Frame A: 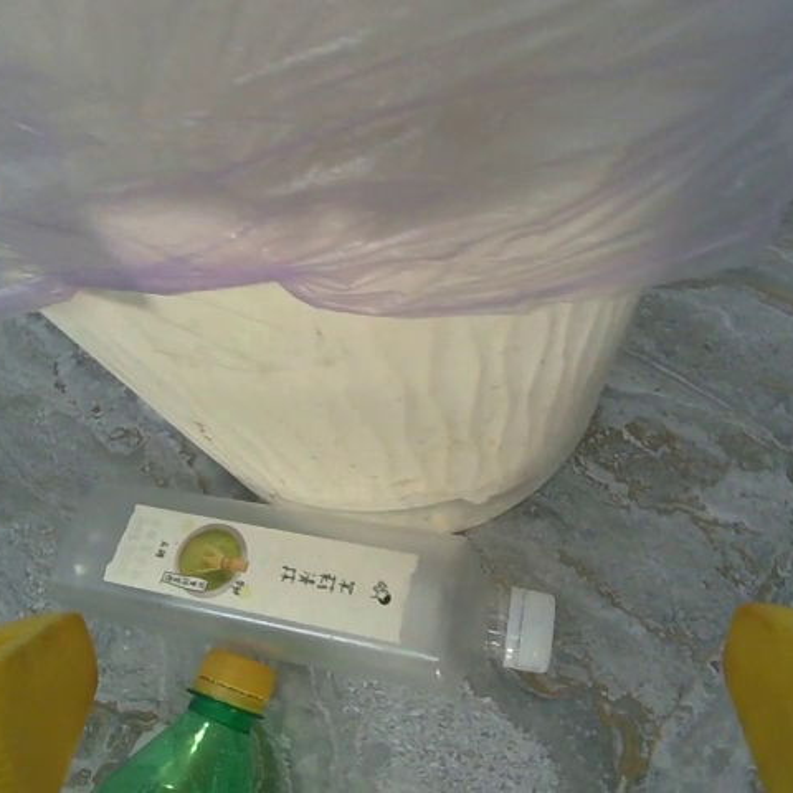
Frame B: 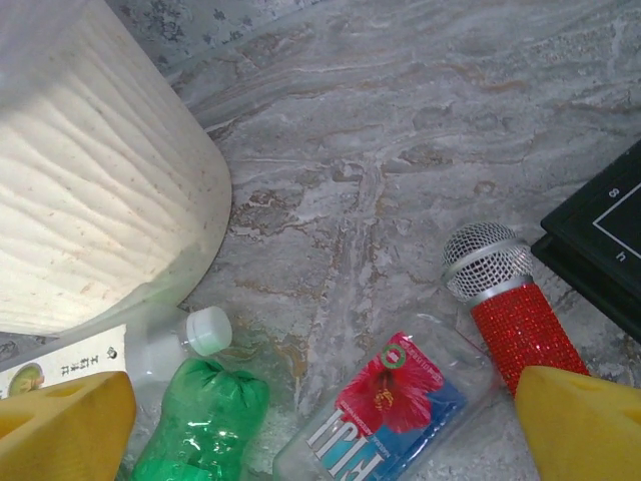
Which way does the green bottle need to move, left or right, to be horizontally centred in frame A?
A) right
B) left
A
